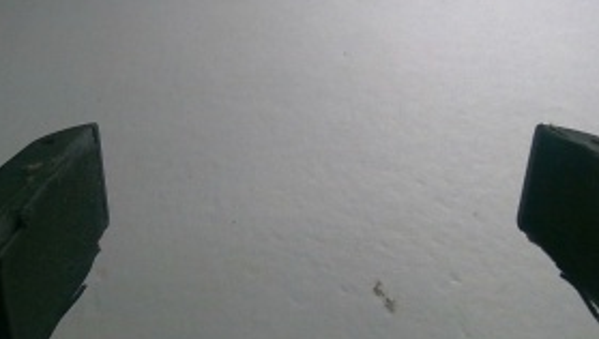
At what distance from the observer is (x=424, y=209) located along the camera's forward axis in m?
0.135

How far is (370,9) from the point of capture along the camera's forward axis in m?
0.176

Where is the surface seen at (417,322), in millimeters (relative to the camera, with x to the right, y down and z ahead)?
(29, 37, 119)

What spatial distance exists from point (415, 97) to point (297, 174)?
0.162ft

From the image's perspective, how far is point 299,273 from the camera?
0.123m

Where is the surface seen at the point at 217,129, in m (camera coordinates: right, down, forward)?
(-0.025, -0.012, 0.143)

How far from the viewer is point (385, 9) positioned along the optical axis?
177 millimetres

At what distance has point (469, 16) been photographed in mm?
177

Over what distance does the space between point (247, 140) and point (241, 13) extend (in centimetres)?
5.7

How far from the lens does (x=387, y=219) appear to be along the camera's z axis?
0.434ft

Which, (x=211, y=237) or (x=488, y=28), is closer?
(x=211, y=237)

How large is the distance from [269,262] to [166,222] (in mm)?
30

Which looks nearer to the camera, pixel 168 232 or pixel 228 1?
pixel 168 232

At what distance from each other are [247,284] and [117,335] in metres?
0.034

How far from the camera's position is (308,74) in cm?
15.7

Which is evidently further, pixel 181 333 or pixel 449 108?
pixel 449 108

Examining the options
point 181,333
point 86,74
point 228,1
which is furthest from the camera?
point 228,1

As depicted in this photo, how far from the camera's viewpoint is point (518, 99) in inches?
6.21

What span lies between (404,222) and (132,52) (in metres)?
0.107

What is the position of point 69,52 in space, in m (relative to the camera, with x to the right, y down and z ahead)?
(-0.081, -0.041, 0.156)

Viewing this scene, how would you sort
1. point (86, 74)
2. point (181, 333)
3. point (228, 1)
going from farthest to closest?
point (228, 1), point (86, 74), point (181, 333)

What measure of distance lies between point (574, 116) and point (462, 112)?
3.6 centimetres

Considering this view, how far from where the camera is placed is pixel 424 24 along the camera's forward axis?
0.570 ft
